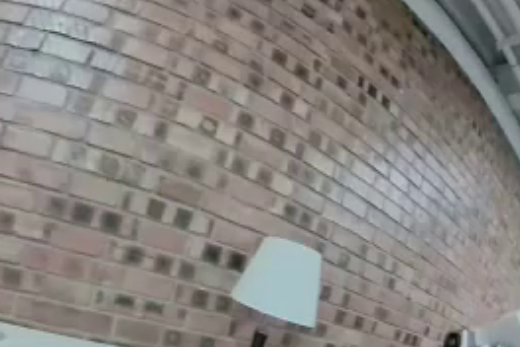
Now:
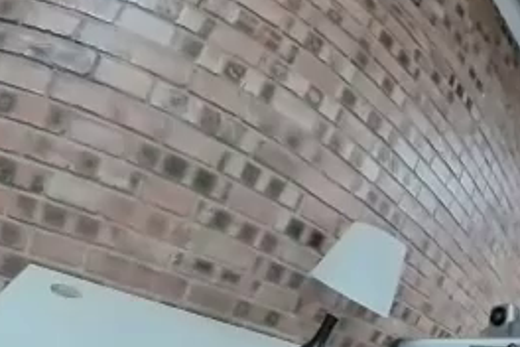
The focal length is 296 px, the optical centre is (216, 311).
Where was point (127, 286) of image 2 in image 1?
[54, 327]
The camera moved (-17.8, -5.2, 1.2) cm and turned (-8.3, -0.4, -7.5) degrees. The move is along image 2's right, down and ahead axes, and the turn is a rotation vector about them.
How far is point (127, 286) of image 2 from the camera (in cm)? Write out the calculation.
Match in image 1: (54, 327)
Lens distortion: too large to triangulate
Depth ≈ 64.8 cm
